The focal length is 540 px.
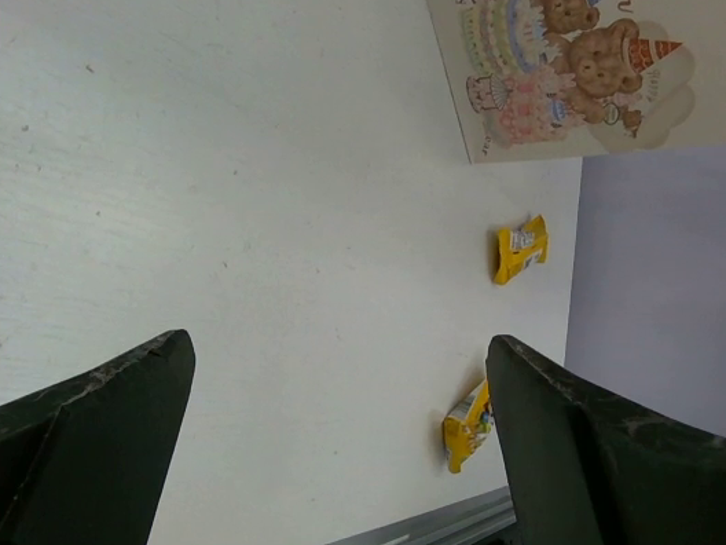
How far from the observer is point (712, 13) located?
379mm

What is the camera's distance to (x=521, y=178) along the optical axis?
66.9cm

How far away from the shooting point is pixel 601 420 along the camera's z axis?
86mm

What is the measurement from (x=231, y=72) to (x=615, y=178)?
75.1 cm

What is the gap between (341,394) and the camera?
0.409 m

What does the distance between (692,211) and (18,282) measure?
87.8 cm

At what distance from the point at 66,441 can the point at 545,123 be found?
0.489 m

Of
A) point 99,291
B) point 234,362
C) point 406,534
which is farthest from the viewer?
point 406,534

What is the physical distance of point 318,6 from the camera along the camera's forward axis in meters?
0.375

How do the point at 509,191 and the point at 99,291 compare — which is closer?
the point at 99,291

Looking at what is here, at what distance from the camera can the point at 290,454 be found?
0.369 metres

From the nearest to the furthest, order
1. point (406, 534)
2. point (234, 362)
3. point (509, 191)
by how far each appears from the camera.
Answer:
point (234, 362) < point (406, 534) < point (509, 191)

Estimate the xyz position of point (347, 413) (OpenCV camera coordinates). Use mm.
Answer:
(-12, 109, 417)

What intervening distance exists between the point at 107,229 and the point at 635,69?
400mm

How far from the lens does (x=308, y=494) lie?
384mm

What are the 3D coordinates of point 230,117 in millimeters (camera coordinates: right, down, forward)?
(-78, -91, 320)

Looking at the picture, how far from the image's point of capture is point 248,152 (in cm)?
33.1

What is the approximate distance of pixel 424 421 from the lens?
50.7 centimetres

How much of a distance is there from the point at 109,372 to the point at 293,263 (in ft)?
0.847

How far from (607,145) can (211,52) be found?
13.66 inches

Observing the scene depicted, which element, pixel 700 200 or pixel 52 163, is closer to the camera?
pixel 52 163

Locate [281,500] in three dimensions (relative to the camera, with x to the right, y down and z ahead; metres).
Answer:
(-0.056, 0.155, 0.363)

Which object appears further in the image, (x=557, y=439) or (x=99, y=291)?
(x=99, y=291)
